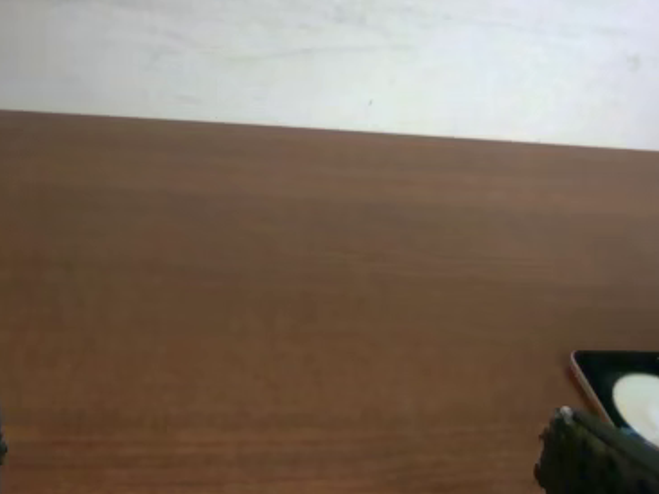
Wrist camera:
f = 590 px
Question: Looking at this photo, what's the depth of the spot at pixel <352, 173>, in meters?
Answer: Approx. 0.544 m

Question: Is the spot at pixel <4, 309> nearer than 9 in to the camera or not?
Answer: No

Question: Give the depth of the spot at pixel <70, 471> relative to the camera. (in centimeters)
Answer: Approx. 26.3 cm

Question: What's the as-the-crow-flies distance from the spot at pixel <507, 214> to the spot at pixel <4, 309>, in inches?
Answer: Approx. 15.6 in

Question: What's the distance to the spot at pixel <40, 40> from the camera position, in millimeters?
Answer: Approx. 531 mm

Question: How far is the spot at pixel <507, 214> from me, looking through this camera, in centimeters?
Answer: Approx. 51.5 cm

